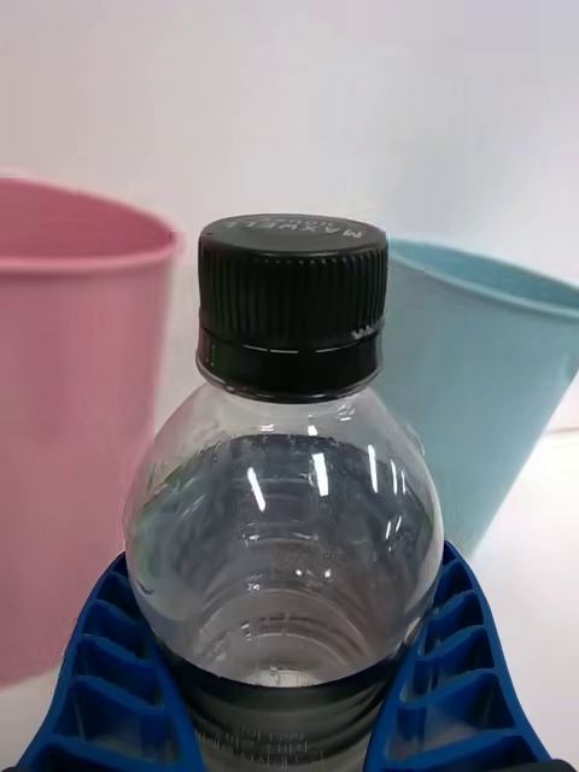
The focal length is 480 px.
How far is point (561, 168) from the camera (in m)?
0.399
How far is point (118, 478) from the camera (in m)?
0.223
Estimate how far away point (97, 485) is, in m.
0.212
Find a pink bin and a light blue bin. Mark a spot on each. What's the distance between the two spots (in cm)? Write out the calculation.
Pink bin: at (83, 306), depth: about 16.2 cm
Light blue bin: at (479, 366), depth: about 28.7 cm
Gap across the image: about 18.7 cm
Depth gap = 28.7 - 16.2 = 12.5 cm
Straight-line distance = sqrt(gap across the image^2 + depth gap^2) = sqrt(18.7^2 + 12.5^2) = 22.5 cm
